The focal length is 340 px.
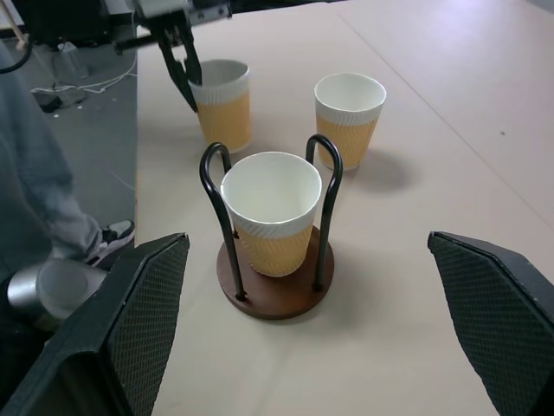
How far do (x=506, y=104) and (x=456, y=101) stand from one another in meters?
0.067

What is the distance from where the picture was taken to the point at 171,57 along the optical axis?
335 mm

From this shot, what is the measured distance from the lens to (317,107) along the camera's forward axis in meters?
0.347

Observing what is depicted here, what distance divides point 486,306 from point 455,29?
71.5 centimetres

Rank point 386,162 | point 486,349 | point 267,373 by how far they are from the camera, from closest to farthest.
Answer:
point 486,349
point 267,373
point 386,162

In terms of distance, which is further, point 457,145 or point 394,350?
point 457,145

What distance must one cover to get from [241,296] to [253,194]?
0.084 meters

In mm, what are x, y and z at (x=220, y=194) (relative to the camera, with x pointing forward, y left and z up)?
(208, 34, 10)

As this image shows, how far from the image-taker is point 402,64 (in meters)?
0.542

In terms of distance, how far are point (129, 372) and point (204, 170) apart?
155 mm

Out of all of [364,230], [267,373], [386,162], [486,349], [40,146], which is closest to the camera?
[486,349]

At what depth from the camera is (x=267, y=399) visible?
0.240m

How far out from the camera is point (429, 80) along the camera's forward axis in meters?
0.509

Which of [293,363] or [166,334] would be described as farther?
[293,363]

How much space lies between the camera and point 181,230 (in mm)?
336

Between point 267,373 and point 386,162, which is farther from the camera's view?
point 386,162

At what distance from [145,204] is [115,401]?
1.052 ft

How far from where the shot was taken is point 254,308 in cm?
27.5

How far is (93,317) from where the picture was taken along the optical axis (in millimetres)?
62

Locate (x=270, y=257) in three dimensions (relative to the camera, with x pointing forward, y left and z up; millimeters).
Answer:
(263, 4, -35)

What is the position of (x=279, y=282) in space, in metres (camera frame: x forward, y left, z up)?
(0.290, -0.003, -0.059)

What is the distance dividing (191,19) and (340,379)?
1.116 feet

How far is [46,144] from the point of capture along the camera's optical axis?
0.812m
